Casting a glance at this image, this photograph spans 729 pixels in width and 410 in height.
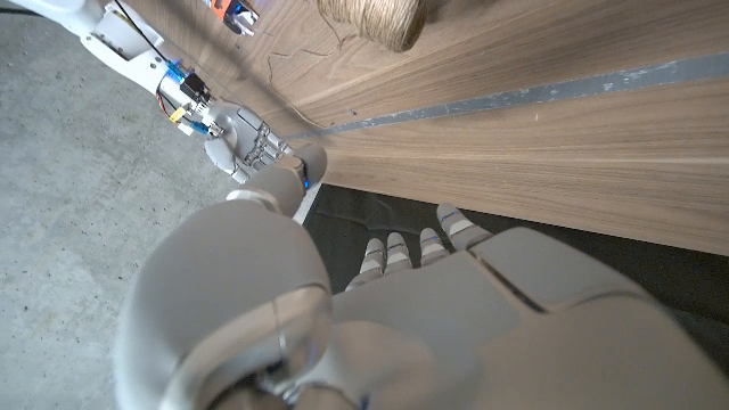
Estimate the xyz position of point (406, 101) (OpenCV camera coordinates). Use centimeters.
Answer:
(6.8, -14.4, 36.2)

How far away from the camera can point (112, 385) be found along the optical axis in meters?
0.81

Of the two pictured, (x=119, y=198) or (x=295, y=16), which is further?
(x=119, y=198)

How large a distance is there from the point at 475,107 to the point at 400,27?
15.7cm

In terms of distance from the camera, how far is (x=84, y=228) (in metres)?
0.72

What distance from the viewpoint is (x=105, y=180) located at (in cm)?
73.5

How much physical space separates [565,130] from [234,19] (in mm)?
471

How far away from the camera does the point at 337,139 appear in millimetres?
592

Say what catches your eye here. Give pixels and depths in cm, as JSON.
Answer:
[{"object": "spool", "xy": [376, 18], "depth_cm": 19.7}]

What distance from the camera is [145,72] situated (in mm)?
417

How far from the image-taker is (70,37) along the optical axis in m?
0.66

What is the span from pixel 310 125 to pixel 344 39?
0.30m

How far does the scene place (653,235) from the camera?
1.093 ft

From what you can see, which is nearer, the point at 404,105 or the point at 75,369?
the point at 404,105

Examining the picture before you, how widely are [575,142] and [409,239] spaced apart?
379mm

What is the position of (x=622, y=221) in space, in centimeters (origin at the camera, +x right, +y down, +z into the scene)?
(35.4, 1.2, 34.0)

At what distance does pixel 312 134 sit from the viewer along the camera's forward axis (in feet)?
2.12

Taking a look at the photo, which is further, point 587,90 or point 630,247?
point 630,247
